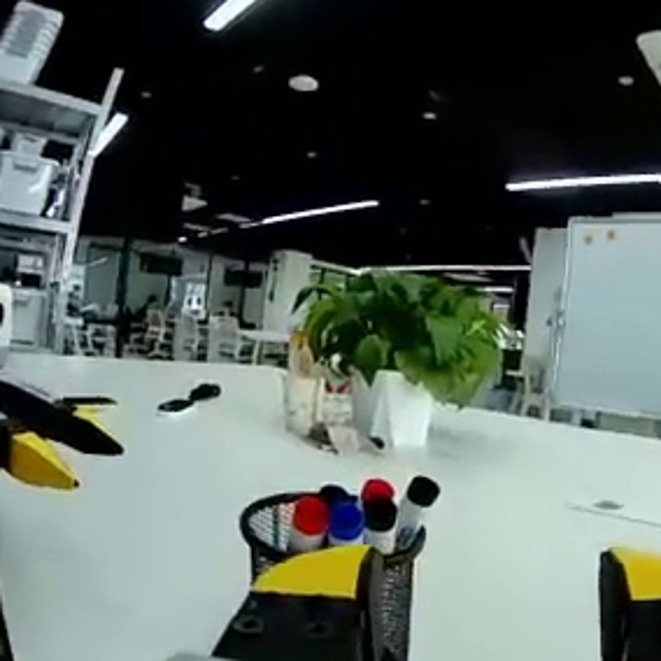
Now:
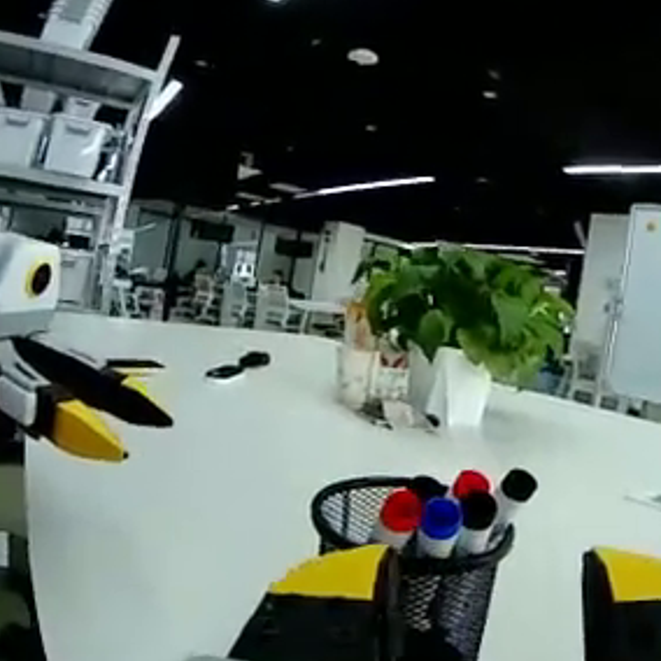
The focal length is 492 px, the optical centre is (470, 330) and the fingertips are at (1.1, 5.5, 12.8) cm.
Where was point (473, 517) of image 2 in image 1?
[377, 520]
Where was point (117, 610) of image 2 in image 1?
[82, 627]
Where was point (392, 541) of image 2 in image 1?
[305, 542]
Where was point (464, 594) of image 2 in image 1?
[387, 595]
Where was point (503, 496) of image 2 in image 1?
[408, 502]
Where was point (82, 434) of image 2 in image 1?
[36, 464]
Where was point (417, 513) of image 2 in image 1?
[326, 518]
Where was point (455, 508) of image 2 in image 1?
[358, 512]
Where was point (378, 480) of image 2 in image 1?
[304, 494]
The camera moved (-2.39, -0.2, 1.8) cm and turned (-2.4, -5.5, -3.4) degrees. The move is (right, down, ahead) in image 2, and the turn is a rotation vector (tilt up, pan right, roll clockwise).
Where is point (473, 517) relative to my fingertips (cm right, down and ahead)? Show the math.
In image 1: (377, 520)
Lens distortion: too large to triangulate
Depth by eye ≈ 16.8 cm
Right of the camera ≈ 0.1 cm
Down from the camera ≈ 6.8 cm
Offset = (right, down, depth) − fingertips = (0.1, 6.8, 16.8) − (1.1, 5.5, 12.8) = (-1.0, 1.3, 4.0) cm
Would the fingertips close on that exact spot? no
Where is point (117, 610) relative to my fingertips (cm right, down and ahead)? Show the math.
In image 1: (82, 627)
Lens distortion: too large to triangulate
Depth by eye ≈ 18.2 cm
Right of the camera ≈ -19.3 cm
Down from the camera ≈ 15.3 cm
Offset = (right, down, depth) − fingertips = (-19.3, 15.3, 18.2) − (1.1, 5.5, 12.8) = (-20.4, 9.8, 5.4) cm
Would the fingertips close on that exact spot? no
